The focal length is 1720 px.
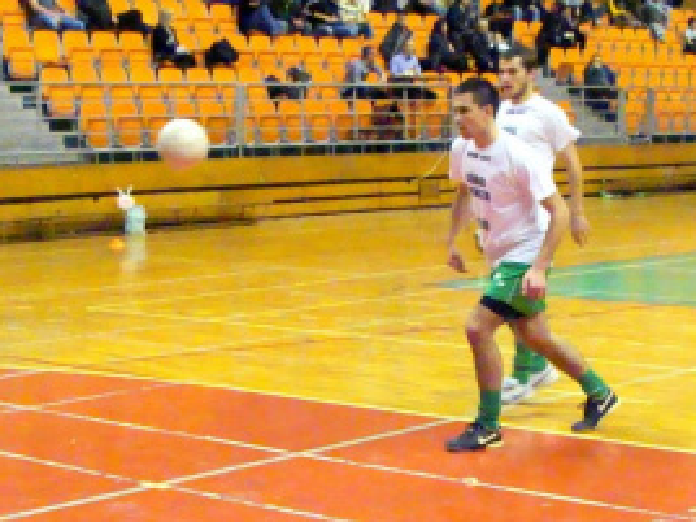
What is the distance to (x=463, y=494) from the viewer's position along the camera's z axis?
782cm

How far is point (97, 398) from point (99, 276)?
22.7ft

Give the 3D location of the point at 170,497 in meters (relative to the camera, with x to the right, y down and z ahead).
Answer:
(-0.81, 1.08, 7.80)

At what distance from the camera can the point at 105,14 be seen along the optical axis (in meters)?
25.2

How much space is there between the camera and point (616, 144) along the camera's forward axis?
31.6m

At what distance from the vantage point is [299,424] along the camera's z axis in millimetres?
9458

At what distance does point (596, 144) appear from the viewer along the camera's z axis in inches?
1231

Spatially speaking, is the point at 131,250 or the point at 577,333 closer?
the point at 577,333

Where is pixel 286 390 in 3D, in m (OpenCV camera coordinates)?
(-0.38, 0.80, 10.54)

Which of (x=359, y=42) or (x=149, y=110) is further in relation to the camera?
(x=359, y=42)

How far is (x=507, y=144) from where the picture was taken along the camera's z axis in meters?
9.23

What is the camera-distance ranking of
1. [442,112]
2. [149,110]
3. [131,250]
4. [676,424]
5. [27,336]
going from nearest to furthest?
[676,424]
[27,336]
[131,250]
[149,110]
[442,112]

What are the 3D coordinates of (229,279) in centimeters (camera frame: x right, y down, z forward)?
(-115, 18, 1684)

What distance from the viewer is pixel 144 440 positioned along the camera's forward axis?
9.06 metres

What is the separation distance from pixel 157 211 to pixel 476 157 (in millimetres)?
14034

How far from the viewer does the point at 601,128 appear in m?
32.2

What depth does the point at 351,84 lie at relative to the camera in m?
26.3

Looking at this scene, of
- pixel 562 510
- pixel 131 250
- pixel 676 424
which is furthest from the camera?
pixel 131 250

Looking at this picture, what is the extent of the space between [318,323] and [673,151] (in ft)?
66.1

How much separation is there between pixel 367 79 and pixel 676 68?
1051 cm

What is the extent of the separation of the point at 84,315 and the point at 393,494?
22.0ft

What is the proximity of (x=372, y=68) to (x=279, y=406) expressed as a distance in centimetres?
1793

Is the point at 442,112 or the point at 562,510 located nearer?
the point at 562,510
